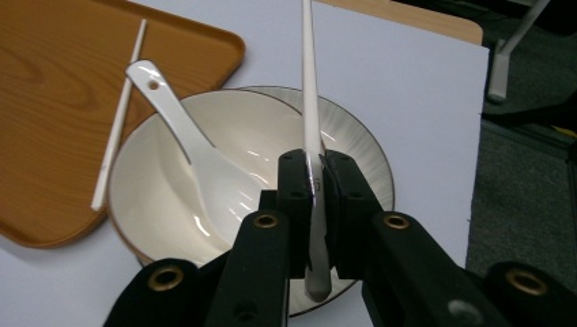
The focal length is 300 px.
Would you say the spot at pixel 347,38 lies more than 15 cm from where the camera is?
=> Yes
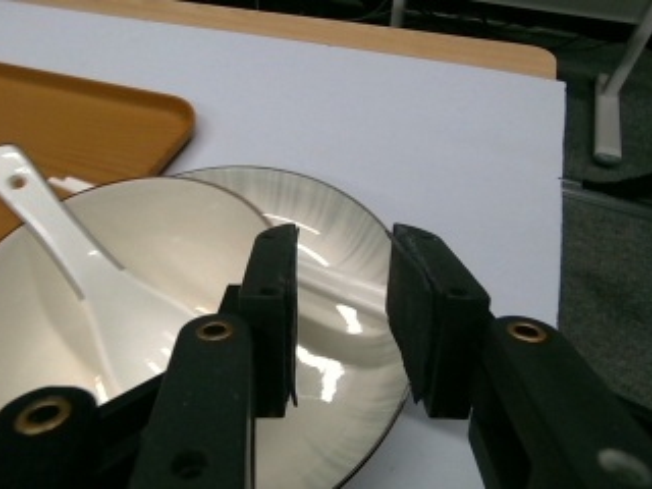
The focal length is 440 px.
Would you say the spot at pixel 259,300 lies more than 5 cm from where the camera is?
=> Yes
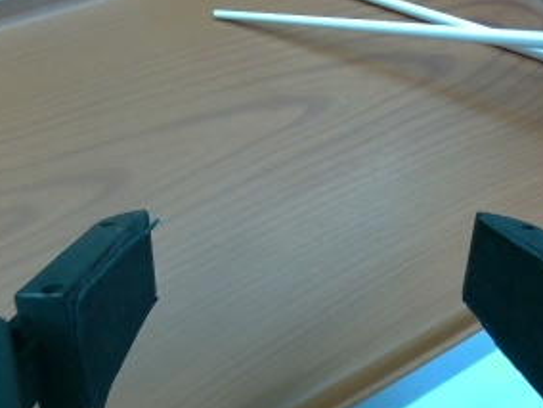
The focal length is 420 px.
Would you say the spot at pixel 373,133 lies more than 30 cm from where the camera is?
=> No
